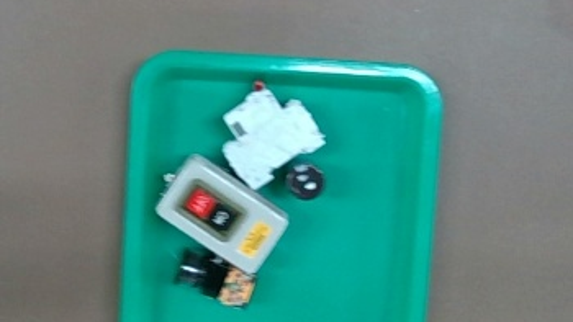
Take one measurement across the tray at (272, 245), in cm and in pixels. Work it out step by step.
Real size: about 26.3 cm
Endpoints: (123, 237), (428, 255)
Size in pixels = sqrt((428 - 123)^2 + (255 - 237)^2) = 306 px
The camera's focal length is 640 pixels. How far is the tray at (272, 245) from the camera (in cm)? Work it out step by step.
Depth = focal length * real size / size in pixels = 640 * 26.3 / 306 = 55.0 cm
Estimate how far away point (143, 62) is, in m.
0.56
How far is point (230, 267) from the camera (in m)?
0.54
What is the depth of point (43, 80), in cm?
55.8
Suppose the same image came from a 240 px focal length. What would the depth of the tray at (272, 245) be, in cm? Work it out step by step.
Depth = focal length * real size / size in pixels = 240 * 26.3 / 306 = 20.6 cm
